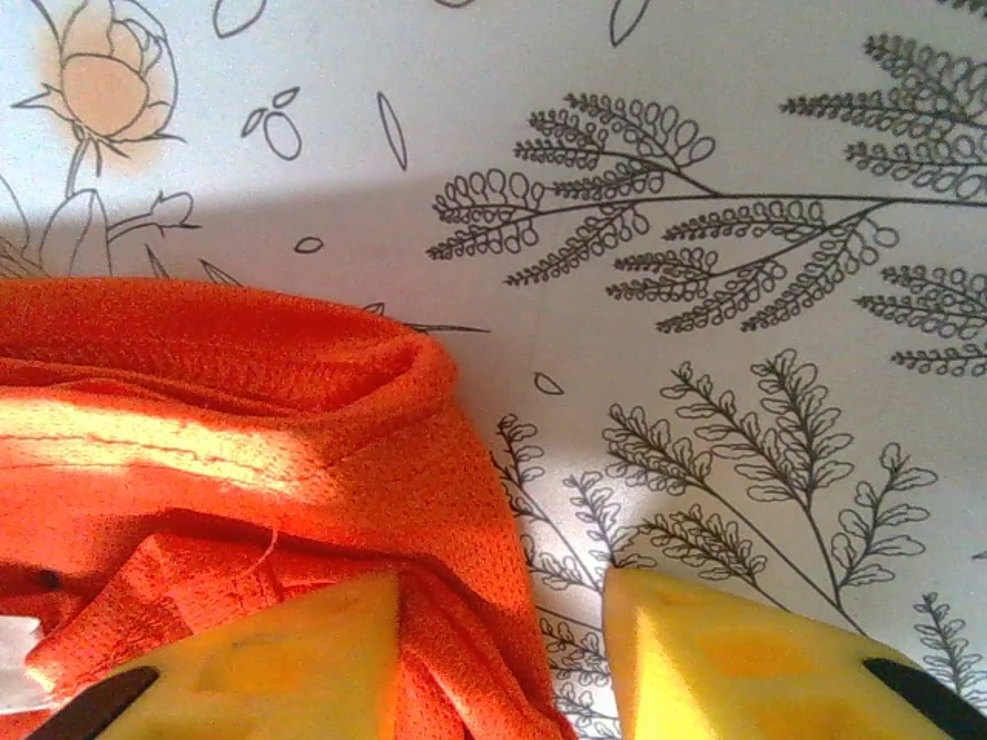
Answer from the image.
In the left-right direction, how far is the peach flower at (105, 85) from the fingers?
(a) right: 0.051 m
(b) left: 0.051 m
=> (b)
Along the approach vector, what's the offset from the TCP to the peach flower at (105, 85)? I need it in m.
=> 0.014 m
